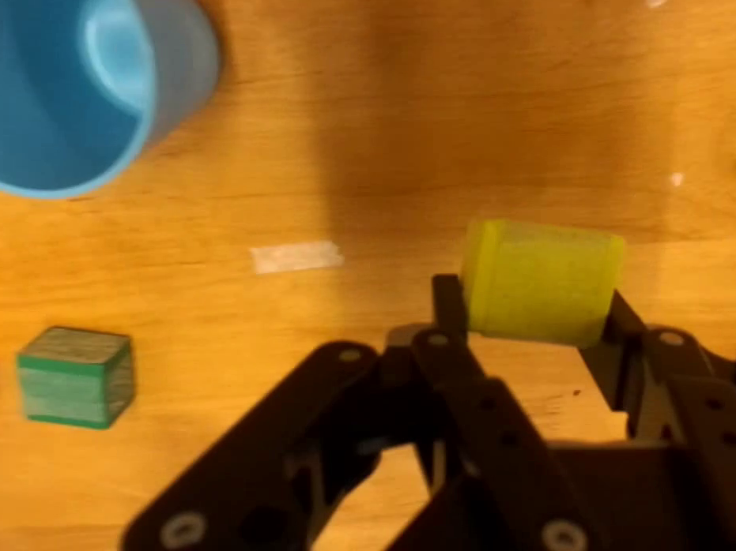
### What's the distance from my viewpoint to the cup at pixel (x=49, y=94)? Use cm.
About 22.9 cm

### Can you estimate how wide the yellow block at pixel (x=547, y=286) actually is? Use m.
About 0.038 m

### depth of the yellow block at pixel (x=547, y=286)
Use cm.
About 14.3 cm

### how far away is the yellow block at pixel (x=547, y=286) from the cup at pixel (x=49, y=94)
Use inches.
About 8.3 in

